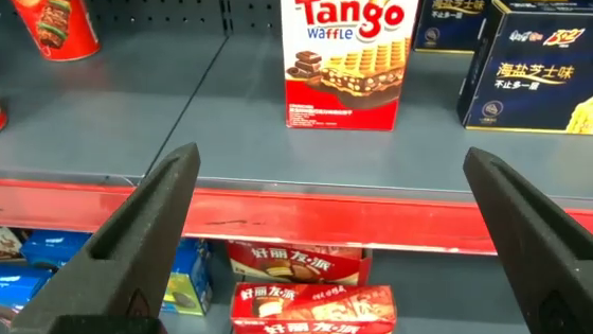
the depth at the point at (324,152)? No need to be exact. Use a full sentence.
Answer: From where the picture was taken, the point at (324,152) is about 30 centimeters away.
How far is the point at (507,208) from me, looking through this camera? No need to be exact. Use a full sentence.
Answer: Seen from the camera, the point at (507,208) lies at a depth of 9 centimeters.
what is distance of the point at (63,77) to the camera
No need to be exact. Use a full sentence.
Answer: The camera sees the point at (63,77) at a depth of 40 centimeters.
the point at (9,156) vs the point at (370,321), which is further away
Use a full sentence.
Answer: From the camera's viewpoint, the farther of the point at (9,156) and the point at (370,321) is the point at (370,321).
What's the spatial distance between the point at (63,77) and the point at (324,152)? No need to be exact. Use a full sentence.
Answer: The distance from the point at (63,77) to the point at (324,152) is 32 centimeters.
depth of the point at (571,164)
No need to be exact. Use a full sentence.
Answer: Measured from the camera, the point at (571,164) is 28 centimeters away.
